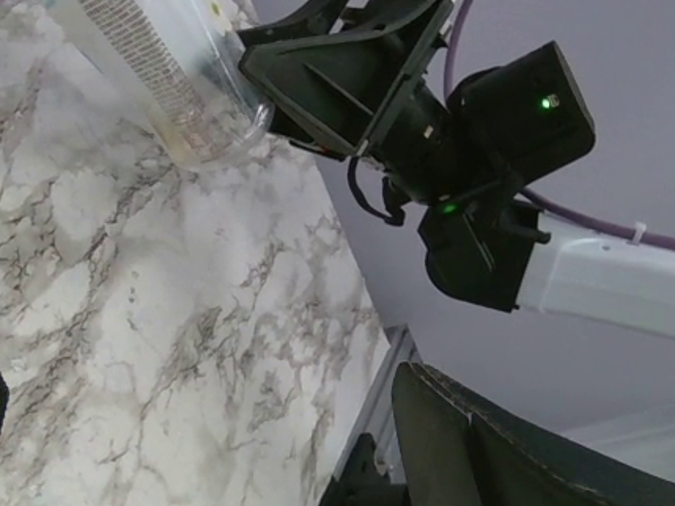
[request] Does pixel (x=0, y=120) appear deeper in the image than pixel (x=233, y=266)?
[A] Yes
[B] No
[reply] [B] No
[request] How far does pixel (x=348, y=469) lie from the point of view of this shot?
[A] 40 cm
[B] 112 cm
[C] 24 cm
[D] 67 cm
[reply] [D] 67 cm
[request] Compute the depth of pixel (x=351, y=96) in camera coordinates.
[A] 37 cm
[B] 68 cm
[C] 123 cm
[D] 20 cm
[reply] [A] 37 cm
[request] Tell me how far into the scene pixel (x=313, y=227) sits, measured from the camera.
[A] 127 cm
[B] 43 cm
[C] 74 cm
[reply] [C] 74 cm
